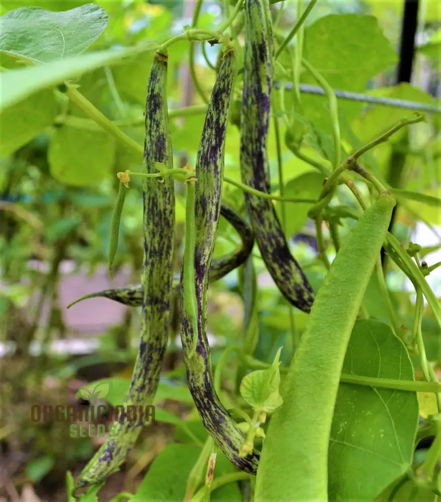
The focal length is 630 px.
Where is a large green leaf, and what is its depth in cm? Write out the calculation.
Location: (347, 50)
Edge pixels: (304, 40), (396, 60)
Size in pixels = sqrt((396 - 304)^2 + (60 - 40)^2) = 94 px
True size: about 4.7 cm
Distance from the camera = focal length * true size / size in pixels = 630 * 4.7 / 94 = 31.5 cm
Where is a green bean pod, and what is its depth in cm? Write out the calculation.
Location: (149, 281)
Edge pixels: (110, 474), (164, 55)
Size in pixels = sqrt((164 - 110)^2 + (474 - 55)^2) = 422 px
True size: about 15.4 cm
Distance from the camera = focal length * true size / size in pixels = 630 * 15.4 / 422 = 23.0 cm
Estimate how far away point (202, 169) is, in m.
0.213
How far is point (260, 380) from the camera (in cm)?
20.9
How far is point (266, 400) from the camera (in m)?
0.204
